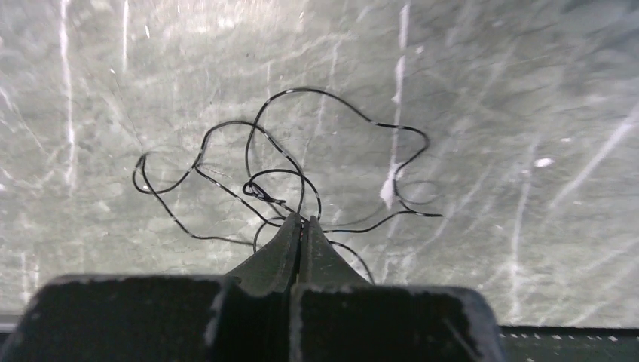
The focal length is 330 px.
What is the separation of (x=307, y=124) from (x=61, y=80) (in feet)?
0.435

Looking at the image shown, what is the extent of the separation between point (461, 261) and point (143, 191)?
0.210m

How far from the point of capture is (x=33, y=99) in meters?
0.176

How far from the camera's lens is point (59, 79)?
0.171 m

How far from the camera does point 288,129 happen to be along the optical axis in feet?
0.585

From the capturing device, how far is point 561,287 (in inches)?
8.79

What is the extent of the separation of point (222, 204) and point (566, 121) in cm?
19.9

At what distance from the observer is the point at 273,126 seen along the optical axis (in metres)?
0.178

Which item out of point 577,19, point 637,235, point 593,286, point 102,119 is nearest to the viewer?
point 577,19

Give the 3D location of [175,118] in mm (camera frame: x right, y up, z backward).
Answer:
(-79, 36, -178)

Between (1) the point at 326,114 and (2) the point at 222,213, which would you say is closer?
(1) the point at 326,114

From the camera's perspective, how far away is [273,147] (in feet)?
0.603

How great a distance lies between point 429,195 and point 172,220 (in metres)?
0.163

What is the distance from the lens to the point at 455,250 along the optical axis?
8.35 inches

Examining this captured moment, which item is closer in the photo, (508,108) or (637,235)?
(508,108)

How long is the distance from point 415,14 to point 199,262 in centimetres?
19.9

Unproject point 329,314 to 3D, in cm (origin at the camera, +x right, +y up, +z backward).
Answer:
(0.1, -1.3, -3.2)

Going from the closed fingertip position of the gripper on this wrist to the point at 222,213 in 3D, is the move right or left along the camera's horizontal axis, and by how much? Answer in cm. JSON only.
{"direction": "left", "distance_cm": 5.5}

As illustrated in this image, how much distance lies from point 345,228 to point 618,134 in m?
0.158

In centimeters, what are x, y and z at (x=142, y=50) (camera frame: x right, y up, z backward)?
(-8.8, 6.7, -16.2)

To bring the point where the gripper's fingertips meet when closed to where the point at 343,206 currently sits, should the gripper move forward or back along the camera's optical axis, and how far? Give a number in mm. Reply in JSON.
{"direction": "forward", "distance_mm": 50}

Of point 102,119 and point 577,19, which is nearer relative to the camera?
point 577,19

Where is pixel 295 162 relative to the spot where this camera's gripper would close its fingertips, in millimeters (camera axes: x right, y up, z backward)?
(-7, 29, -38)

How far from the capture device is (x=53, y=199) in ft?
0.676

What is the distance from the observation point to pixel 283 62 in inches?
6.40

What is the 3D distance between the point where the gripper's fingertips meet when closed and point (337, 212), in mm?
56

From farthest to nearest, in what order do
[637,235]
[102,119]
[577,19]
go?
[637,235]
[102,119]
[577,19]
